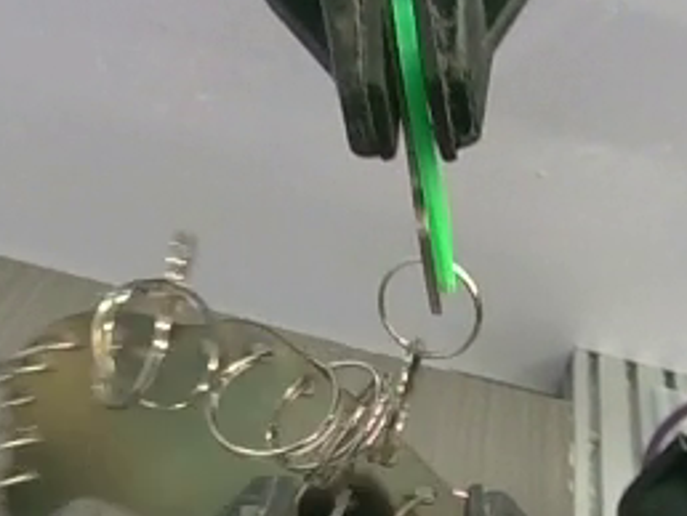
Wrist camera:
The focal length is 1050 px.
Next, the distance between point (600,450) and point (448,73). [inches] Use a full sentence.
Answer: A string stretched from point (600,450) to point (448,73) would measure 23.6 inches.
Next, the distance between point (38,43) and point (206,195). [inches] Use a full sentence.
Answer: A string stretched from point (38,43) to point (206,195) would measure 6.0 inches.
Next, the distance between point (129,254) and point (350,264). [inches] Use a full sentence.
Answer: A string stretched from point (129,254) to point (350,264) would measure 6.6 inches.
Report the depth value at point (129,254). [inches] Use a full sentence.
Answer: The photo places point (129,254) at a depth of 31.6 inches.
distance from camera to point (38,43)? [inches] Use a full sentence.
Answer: From the lens, point (38,43) is about 29.4 inches away.
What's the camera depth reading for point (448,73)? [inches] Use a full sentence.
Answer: The distance from the camera to point (448,73) is 5.3 inches.
